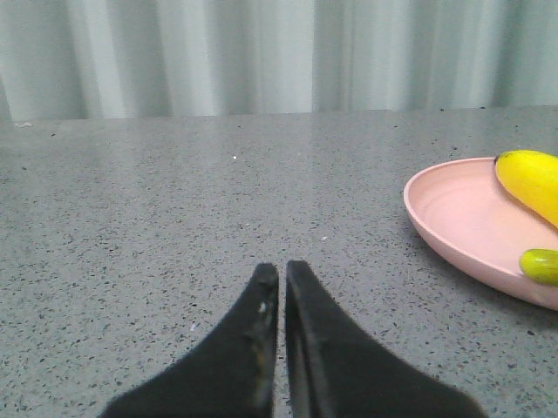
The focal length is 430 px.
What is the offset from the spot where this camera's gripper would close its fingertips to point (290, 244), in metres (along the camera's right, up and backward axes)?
(0.008, -0.004, -0.188)

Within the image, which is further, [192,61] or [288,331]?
[192,61]

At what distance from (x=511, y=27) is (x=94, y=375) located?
0.689 m

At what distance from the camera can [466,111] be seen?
2.143 feet

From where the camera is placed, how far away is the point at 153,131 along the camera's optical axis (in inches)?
22.91

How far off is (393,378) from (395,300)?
195 millimetres

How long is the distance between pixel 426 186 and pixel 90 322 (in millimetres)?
258

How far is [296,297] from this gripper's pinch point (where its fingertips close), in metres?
0.028

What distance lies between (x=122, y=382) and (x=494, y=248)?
0.784 ft

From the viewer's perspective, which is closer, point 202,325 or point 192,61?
point 202,325

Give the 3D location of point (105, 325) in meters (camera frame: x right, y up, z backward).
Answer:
(-0.093, -0.071, -0.231)

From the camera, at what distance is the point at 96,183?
0.413 meters

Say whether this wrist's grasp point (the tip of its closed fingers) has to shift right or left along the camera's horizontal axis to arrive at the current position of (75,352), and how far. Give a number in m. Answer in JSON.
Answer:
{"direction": "left", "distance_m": 0.100}

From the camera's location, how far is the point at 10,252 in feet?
0.984

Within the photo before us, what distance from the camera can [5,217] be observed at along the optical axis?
13.80 inches

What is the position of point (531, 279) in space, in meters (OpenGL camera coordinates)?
(0.121, -0.042, -0.208)

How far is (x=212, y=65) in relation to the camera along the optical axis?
0.648 metres

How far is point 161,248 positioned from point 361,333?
245 millimetres

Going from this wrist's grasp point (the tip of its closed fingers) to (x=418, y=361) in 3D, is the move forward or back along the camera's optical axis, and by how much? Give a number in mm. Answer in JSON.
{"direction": "forward", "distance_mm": 88}

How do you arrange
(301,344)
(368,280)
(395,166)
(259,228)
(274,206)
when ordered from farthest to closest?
(395,166) → (274,206) → (259,228) → (368,280) → (301,344)

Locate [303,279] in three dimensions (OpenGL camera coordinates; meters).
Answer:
(0.006, -0.020, -0.100)

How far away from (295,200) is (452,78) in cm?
43.1

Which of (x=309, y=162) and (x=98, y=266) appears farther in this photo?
(x=309, y=162)

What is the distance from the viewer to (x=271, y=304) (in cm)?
8.8

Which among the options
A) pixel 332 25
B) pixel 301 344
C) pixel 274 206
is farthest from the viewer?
pixel 332 25

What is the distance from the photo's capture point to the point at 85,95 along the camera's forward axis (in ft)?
2.157

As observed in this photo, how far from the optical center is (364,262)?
28.2cm
